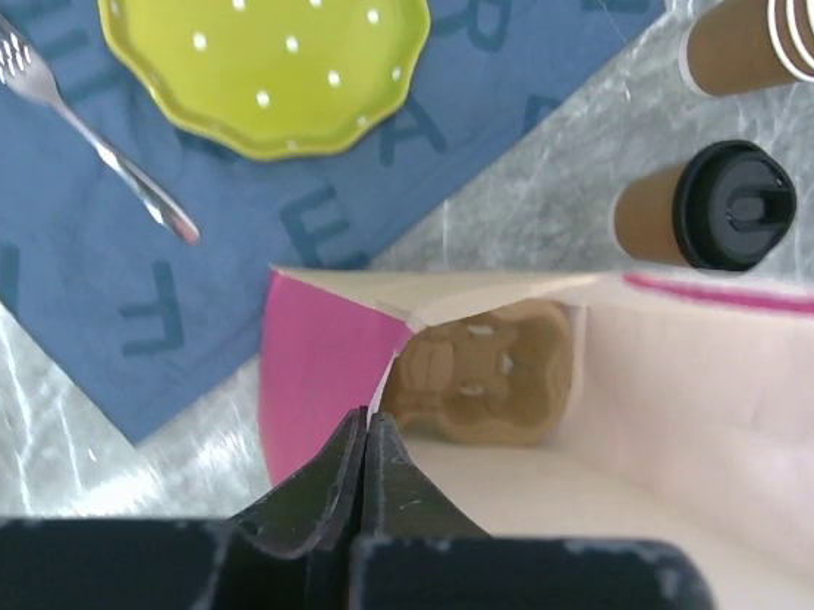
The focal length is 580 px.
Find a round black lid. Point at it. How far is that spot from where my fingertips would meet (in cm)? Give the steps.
Where the fingertips would meet: at (371, 424), depth ≈ 14.9 cm
Round black lid: at (737, 197), depth ≈ 36.5 cm
Forward = object depth - fingertip depth = 36.5 - 14.9 = 21.6 cm
Right of the fingertips ≈ 22.6 cm
Down from the fingertips ≈ -11.9 cm
Straight-line distance = √(forward² + right² + down²) = √(21.6² + 22.6² + (-11.9)²) = 33.5 cm
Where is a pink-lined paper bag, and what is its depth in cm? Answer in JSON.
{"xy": [716, 406], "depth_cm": 31.0}
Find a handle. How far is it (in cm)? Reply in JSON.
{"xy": [159, 204], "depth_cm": 34.9}
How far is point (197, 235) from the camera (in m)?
0.36
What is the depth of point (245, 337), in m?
0.38
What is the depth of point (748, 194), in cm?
36.8
